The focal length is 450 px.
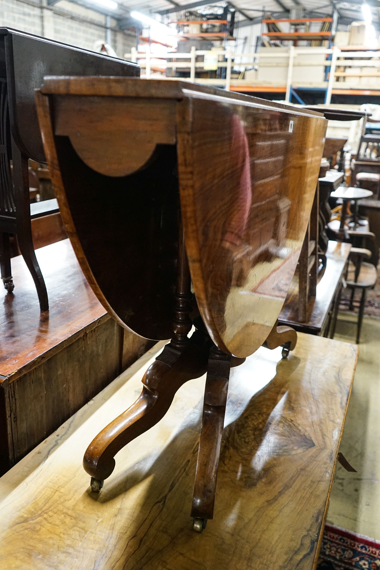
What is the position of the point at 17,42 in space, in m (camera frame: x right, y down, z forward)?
(-0.47, -0.66, 1.21)

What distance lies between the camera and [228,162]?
688 mm

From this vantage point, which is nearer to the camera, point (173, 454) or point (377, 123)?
point (173, 454)

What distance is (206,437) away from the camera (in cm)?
98

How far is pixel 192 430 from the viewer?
126cm

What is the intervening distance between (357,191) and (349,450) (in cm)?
225

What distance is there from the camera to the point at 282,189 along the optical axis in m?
0.99

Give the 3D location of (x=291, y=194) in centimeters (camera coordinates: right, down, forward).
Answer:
(24, -21, 107)

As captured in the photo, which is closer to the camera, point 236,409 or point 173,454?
point 173,454

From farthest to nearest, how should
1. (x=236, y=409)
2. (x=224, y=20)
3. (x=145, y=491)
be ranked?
(x=224, y=20), (x=236, y=409), (x=145, y=491)

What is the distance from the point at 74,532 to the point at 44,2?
10.2m

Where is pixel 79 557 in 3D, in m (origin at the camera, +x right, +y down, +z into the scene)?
(-0.21, 0.52, 0.86)

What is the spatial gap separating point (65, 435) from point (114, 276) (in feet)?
1.77

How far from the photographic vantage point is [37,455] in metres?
1.14

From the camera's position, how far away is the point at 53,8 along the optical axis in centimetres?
894

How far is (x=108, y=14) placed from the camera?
36.1ft

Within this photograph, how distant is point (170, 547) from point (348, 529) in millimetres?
867

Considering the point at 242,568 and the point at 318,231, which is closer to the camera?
the point at 242,568

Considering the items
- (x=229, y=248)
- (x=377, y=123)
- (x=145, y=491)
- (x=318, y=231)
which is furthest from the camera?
(x=377, y=123)

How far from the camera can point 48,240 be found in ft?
8.50

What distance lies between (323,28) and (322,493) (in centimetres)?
1188

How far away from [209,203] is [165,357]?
0.53 m

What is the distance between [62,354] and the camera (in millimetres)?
1311
